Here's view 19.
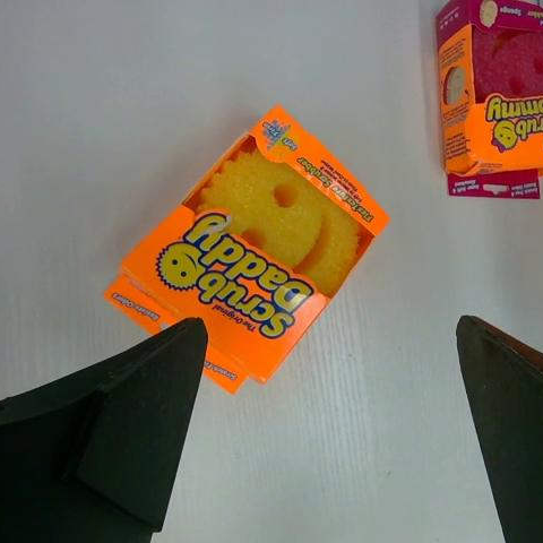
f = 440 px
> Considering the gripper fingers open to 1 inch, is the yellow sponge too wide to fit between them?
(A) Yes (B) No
A
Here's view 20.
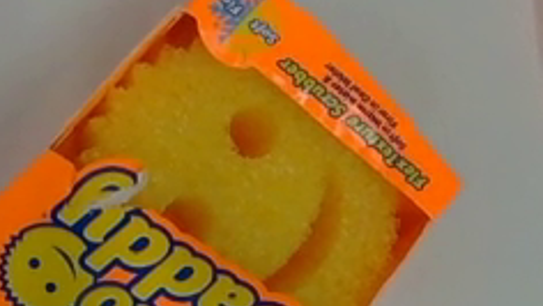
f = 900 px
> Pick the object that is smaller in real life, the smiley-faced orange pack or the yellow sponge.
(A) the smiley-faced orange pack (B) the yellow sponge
B
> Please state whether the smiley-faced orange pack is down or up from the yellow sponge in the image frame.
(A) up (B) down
B
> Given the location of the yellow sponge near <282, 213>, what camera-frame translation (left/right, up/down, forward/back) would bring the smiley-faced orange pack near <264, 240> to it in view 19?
right: 0.4 inches, up: 0.6 inches, forward: 0.2 inches
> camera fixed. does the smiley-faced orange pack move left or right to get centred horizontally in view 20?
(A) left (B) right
B
